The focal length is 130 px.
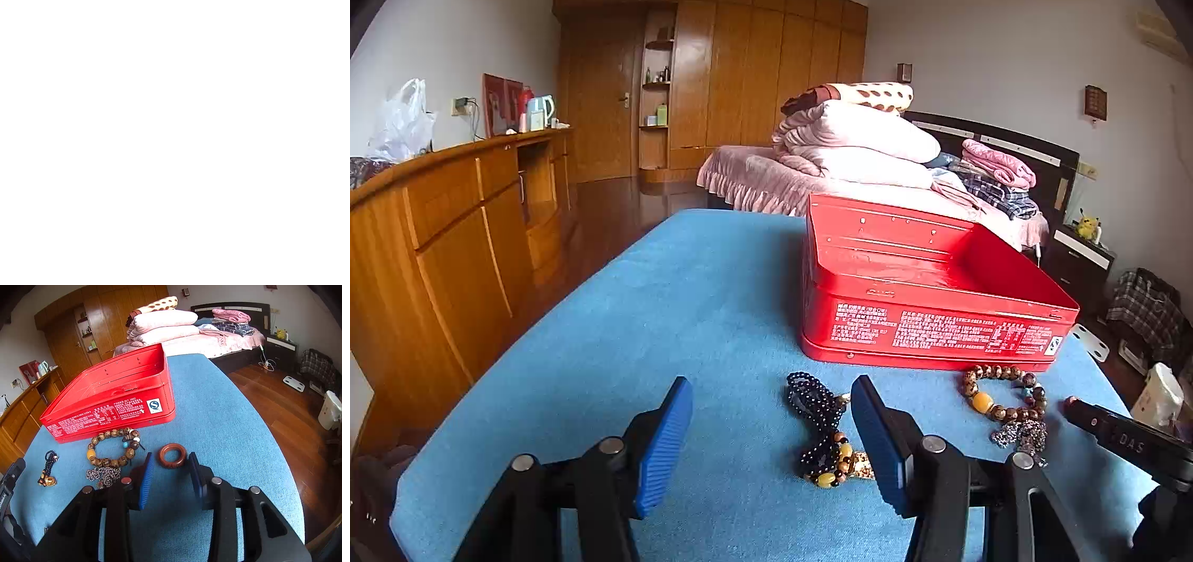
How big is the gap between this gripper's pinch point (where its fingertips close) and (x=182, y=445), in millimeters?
22

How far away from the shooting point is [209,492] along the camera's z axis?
70 millimetres

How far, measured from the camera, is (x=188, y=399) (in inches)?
7.93

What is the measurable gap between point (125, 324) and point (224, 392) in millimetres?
3534

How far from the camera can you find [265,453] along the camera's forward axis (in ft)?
0.367

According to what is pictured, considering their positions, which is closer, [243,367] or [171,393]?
[171,393]

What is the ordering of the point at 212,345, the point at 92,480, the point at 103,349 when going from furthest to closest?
the point at 103,349 > the point at 212,345 > the point at 92,480

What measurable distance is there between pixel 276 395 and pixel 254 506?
1.316 m

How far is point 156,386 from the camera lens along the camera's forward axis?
0.136 meters

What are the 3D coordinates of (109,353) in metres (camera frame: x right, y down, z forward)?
(-1.557, -1.792, 2.668)

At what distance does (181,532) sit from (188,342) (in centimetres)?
114.0

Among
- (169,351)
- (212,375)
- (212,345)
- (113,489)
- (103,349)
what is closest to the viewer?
(113,489)

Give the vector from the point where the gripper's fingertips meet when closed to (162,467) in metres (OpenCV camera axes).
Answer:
(-0.011, 0.006, -0.003)

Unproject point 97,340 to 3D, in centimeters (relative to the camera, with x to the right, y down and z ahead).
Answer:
(-177.7, -204.0, 231.6)

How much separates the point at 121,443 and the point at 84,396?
0.808ft

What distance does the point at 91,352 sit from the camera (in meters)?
2.573

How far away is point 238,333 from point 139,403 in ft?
5.431

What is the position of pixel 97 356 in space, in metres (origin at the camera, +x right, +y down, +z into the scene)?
(-1.930, -1.780, 2.695)

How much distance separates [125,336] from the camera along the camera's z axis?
2.623 m

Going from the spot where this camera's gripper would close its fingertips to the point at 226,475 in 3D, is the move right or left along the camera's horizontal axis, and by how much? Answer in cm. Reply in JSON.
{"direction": "right", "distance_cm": 5.0}

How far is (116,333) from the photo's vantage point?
2458 millimetres

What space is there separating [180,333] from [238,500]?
1321 millimetres

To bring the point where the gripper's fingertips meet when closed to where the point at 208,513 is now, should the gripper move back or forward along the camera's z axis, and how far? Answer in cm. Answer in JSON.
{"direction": "back", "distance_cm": 4.3}

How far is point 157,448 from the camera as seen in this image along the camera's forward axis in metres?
0.146

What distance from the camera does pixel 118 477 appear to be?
0.399 feet

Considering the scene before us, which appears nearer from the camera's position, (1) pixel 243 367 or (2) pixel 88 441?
(2) pixel 88 441
